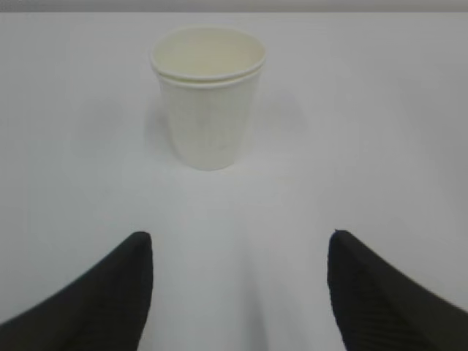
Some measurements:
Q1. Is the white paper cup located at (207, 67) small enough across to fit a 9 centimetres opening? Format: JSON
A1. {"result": true}

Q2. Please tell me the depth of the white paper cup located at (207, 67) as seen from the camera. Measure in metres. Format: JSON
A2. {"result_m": 0.268}

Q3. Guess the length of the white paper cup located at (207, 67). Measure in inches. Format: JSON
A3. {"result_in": 3.7}

